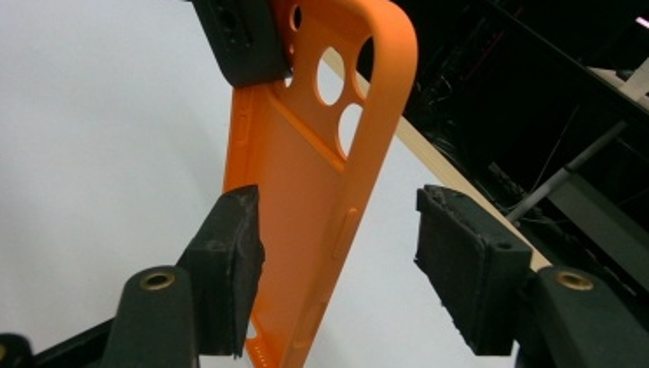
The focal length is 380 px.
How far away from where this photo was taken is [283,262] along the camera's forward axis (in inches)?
6.30

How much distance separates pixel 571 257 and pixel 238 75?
80.68 inches

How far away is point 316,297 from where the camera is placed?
127 mm

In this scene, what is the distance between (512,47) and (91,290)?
76.12 inches

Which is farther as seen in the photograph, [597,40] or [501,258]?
[597,40]

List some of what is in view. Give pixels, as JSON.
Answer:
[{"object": "case", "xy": [323, 199]}]

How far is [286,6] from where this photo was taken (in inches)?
4.94

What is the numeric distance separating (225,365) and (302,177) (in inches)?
5.47

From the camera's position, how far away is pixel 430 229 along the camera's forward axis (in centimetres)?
9.7

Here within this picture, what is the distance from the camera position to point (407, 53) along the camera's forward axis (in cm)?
8.2

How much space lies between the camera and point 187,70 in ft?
1.313

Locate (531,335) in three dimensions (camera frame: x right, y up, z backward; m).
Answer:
(0.038, -0.028, -0.071)

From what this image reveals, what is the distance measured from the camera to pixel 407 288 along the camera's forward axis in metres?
0.317

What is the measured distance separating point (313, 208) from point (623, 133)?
5.376 ft

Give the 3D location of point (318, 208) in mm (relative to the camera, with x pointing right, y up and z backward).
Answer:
(-2, -9, -133)

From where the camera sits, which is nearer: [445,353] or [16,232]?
[16,232]

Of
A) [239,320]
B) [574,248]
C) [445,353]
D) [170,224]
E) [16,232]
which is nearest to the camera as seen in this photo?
[239,320]

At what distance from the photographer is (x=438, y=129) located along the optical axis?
205.5cm
